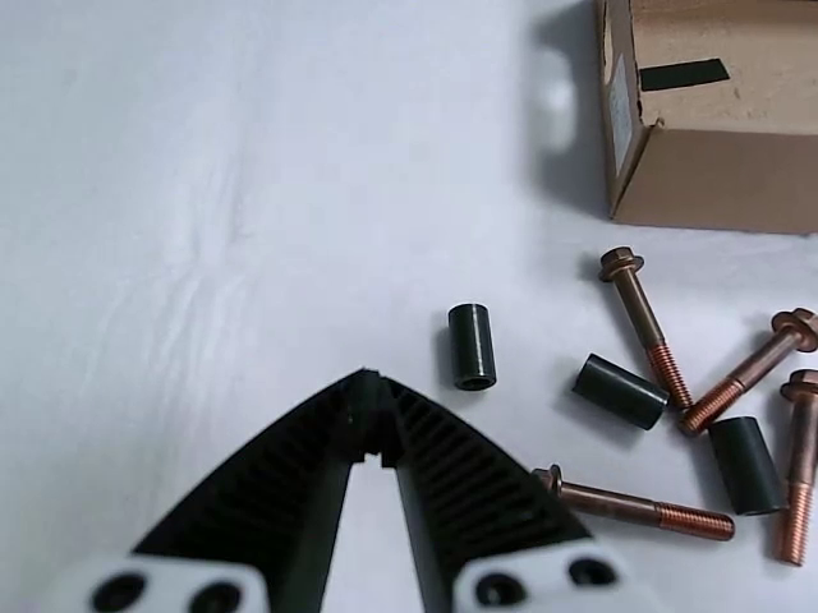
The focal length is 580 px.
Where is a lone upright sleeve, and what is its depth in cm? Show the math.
Position in the image: (472, 346)
Edges: (466, 305), (476, 390)
Apparent span = √((476 - 466)² + (390 - 305)²) = 86 px
Physical span ≈ 3.8 cm
Depth = focal length × physical span / apparent span = 580 × 3.8 / 86 = 25.6 cm
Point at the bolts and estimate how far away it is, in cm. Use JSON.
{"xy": [646, 326], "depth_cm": 25.1}
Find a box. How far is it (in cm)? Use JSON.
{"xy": [716, 167], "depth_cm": 24.7}
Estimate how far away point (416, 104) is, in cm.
34.6
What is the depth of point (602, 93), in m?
0.329
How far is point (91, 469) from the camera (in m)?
0.243
